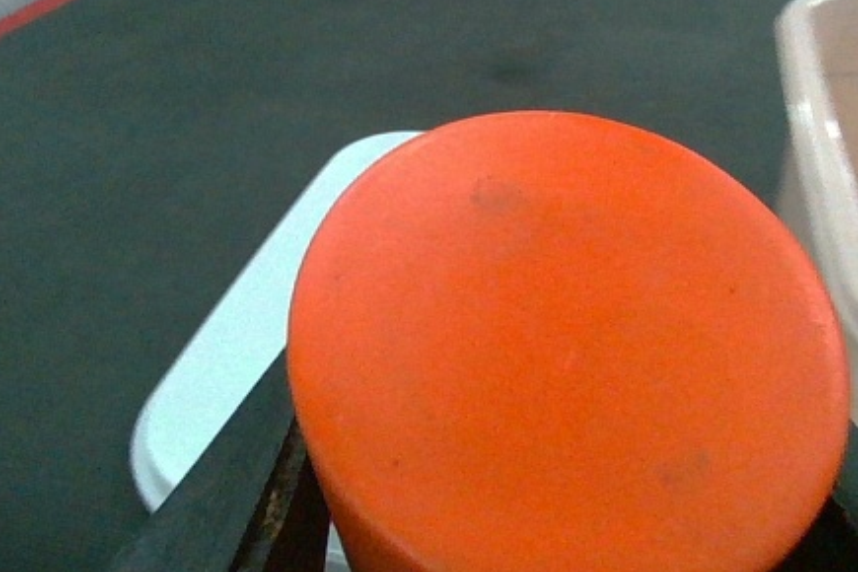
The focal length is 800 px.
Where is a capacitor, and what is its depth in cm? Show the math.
Location: (571, 365)
Edges: (288, 370), (847, 370)
Size in pixels = 847 - 288 = 559 px
Physical size ≈ 4.5 cm
Distance from the camera = focal length · physical size / size in pixels = 800 · 4.5 / 559 = 6.4 cm
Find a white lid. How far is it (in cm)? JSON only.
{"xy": [243, 344], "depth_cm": 40.6}
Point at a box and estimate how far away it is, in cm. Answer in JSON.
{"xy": [833, 202], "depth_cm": 25.8}
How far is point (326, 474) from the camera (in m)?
0.061
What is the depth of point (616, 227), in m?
0.067
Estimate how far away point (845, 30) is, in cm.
44.3
